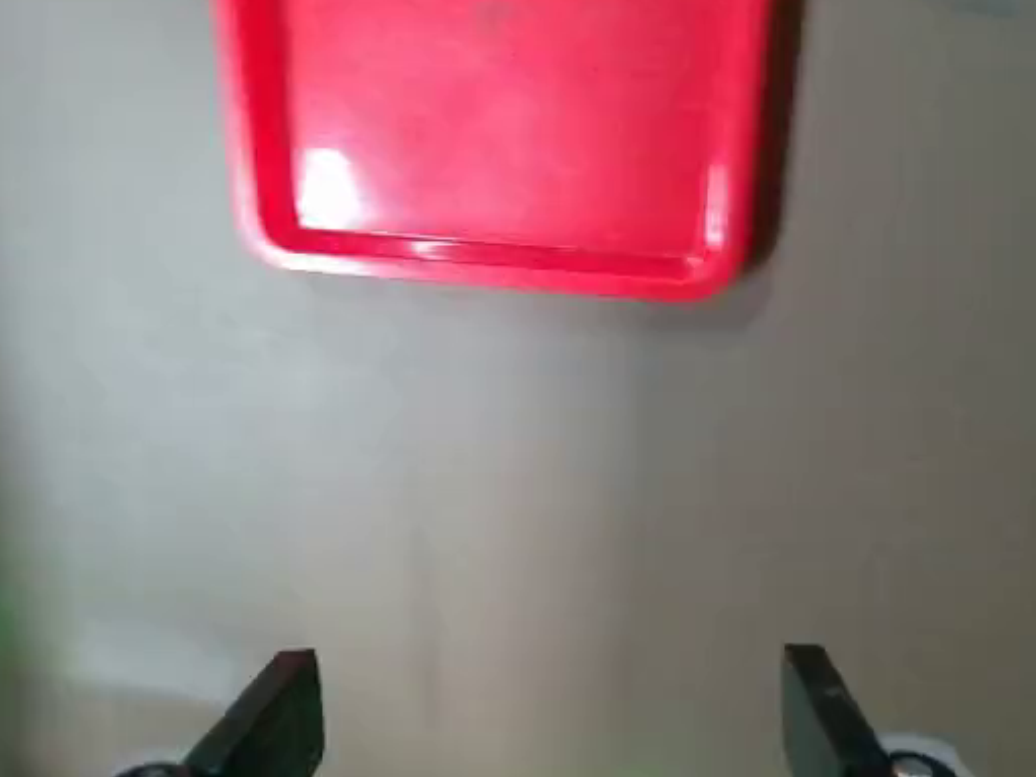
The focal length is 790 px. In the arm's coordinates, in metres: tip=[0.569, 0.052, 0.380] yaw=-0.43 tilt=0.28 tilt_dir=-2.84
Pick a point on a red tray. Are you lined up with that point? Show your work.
Red tray: at (499, 72)
Spot straight below the gripper: (710, 294)
Error right in the picture ≈ -0.132 m
Error up in the picture ≈ 0.137 m
Picture right, in the arm's axes = (cos(yaw), sin(yaw)) = (cos(-0.43), sin(-0.43)) = (0.909, -0.417)
Picture up, in the arm's axes = (-sin(yaw), cos(yaw)) = (0.417, 0.909)
Move = error right × picture right + error up × picture up = -0.132 × (0.909, -0.417) + 0.137 × (0.417, 0.909) = (-0.063, 0.180) m
Target = tip + move = (0.569, 0.052) + (-0.063, 0.180) = (0.506, 0.232) m
Length of the move = √((-0.063)² + 0.180²) = 0.191 m
Lined up (within 0.02 m)? 0.191 ≥ 0.02, so no
